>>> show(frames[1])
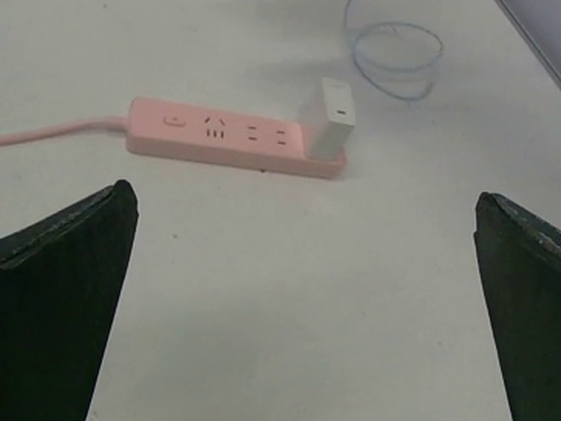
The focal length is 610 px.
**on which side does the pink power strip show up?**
left

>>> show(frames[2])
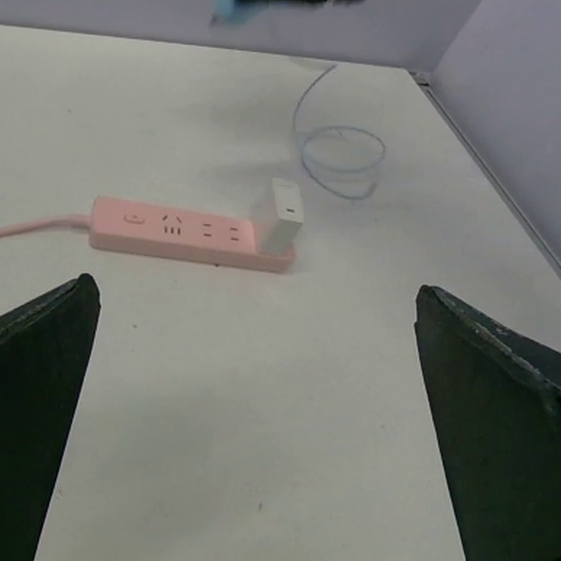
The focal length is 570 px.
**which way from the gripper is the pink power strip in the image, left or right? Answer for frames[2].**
left

